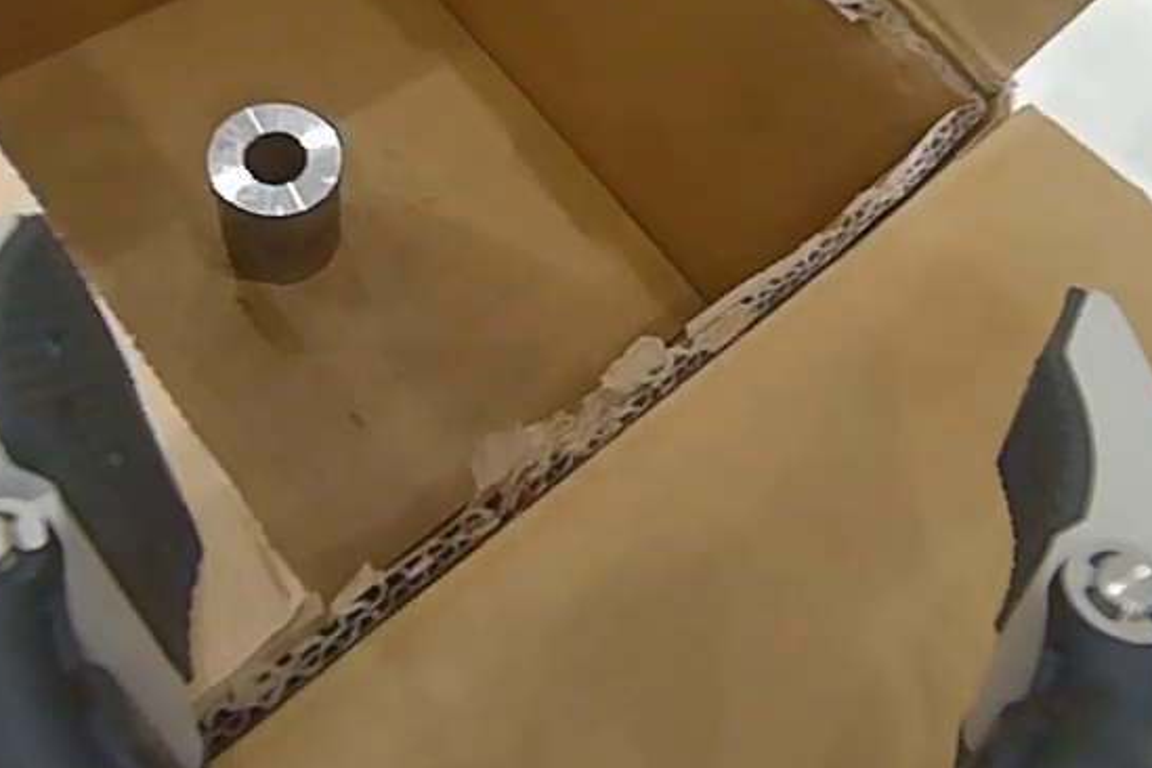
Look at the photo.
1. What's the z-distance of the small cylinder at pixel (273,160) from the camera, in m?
Around 0.314 meters.
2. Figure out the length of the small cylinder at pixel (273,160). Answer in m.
Approximately 0.056 meters.
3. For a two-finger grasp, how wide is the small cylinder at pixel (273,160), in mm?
Close to 37 millimeters.
